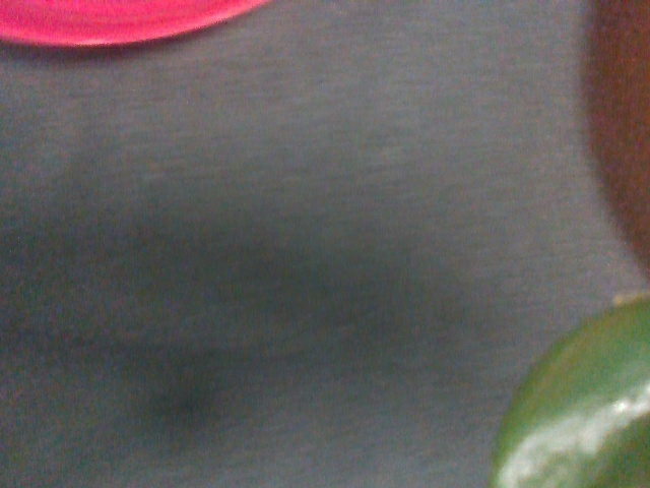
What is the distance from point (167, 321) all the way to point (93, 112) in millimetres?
60

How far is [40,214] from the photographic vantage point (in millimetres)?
168

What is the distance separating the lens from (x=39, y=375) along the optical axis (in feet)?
0.549

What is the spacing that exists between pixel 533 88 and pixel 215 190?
0.293 ft

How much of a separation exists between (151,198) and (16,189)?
0.036 m

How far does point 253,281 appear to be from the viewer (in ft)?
0.547

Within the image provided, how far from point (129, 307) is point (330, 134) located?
7.1 cm

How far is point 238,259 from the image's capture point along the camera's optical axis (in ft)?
0.547

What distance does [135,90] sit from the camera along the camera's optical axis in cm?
16.7

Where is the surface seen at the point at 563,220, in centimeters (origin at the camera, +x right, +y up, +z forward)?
(6.3, 0.7, 16.5)

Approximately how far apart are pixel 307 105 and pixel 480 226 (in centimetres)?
5.7

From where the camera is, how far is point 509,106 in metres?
0.166

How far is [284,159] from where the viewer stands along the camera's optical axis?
167 millimetres

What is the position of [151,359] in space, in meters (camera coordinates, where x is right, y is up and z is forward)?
(-0.047, -0.031, 0.167)

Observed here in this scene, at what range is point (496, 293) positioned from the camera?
0.166m

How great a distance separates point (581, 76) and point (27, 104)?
0.485ft

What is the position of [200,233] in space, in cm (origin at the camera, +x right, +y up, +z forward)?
(-3.4, 0.3, 16.7)

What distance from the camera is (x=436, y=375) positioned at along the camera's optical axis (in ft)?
0.544
